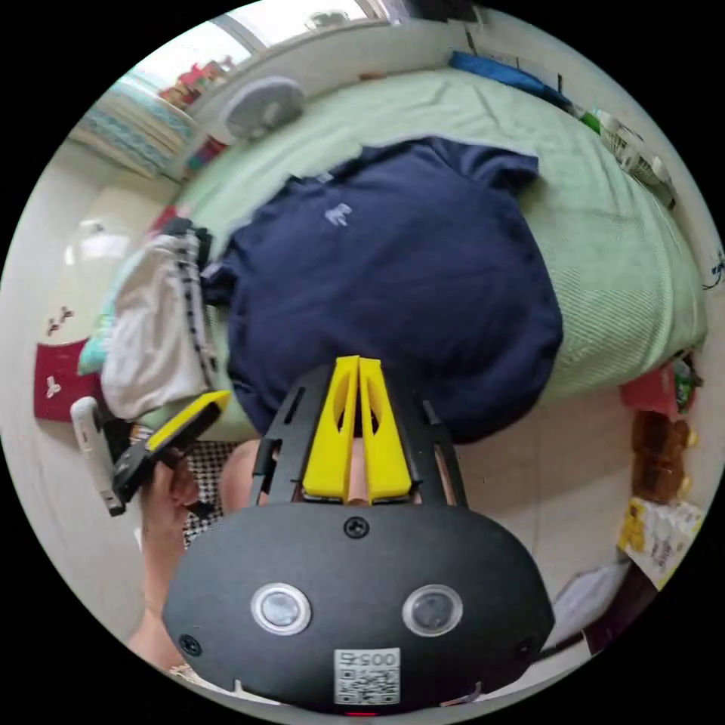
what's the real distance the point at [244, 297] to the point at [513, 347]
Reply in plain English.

My estimate is 398 mm.

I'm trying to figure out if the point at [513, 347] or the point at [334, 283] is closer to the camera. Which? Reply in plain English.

That would be the point at [513, 347].

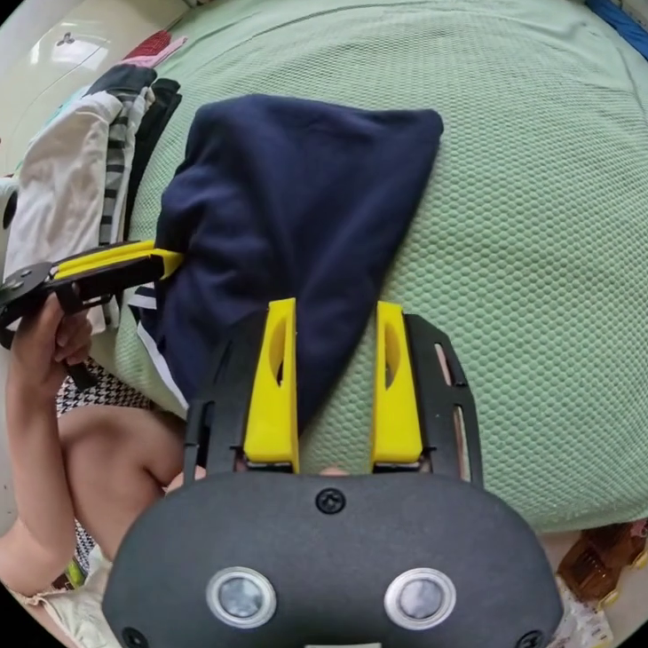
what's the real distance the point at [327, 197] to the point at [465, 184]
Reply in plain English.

My estimate is 108 mm.

